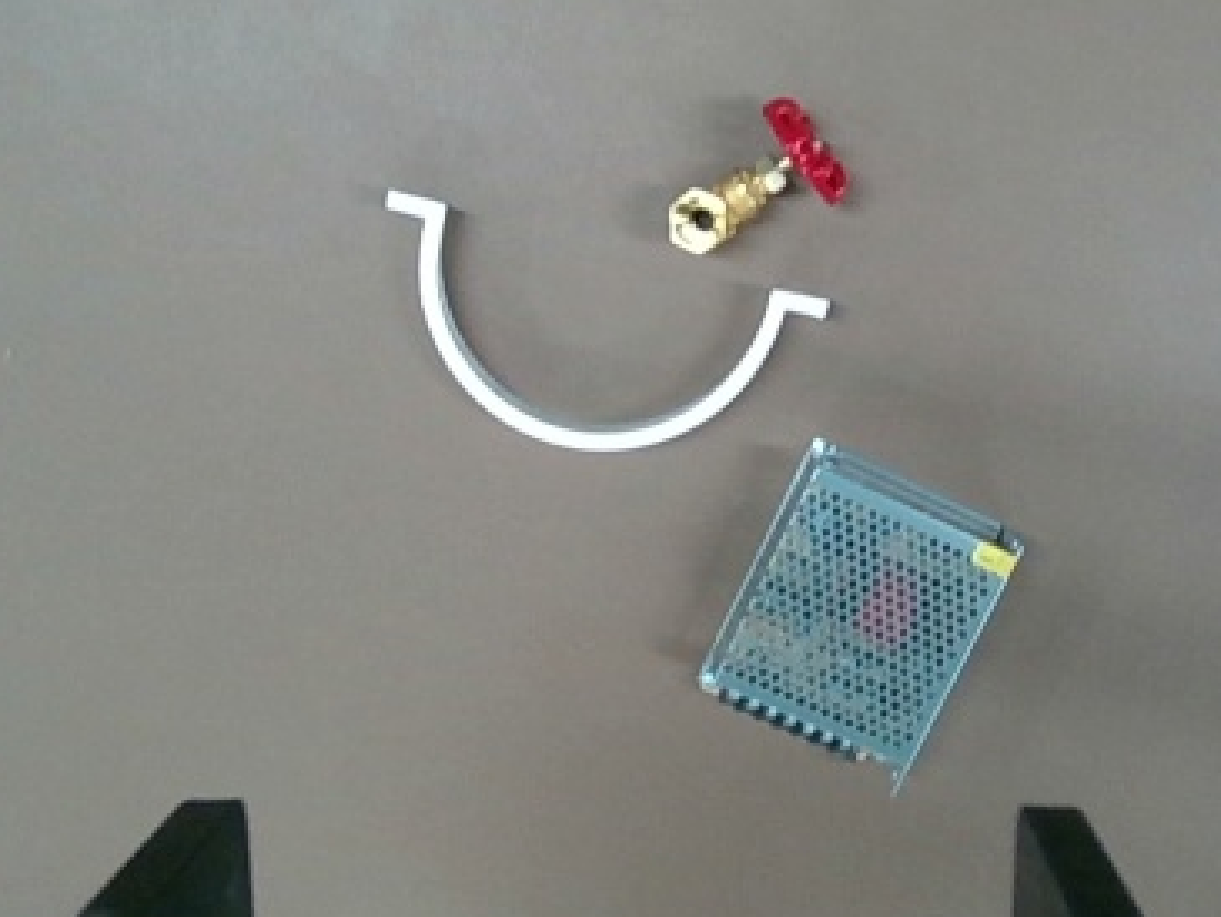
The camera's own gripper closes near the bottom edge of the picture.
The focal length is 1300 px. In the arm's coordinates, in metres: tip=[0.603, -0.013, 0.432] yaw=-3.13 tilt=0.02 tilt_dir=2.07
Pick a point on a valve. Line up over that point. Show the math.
Valve: at (754, 195)
Where the gripper would land: (680, 424)
Gap right in the picture ≈ 0.034 m
Gap up in the picture ≈ 0.099 m
Picture right, in the arm's axes = (cos(yaw), sin(yaw)) = (cos(-3.13), sin(-3.13)) = (-1.000, -0.012)
Picture up, in the arm's axes = (-sin(yaw), cos(yaw)) = (0.012, -1.000)
Move = gap right × picture right + gap up × picture up = 0.034 × (-1.000, -0.012) + 0.099 × (0.012, -1.000) = (-0.033, -0.099) m
New position = tip + move = (0.603, -0.013) + (-0.033, -0.099) = (0.570, -0.112) m
Distance to move = √((-0.033)² + (-0.099)²) = 0.104 m
Lined up already (within 0.02 m)? 0.104 ≥ 0.02, so no
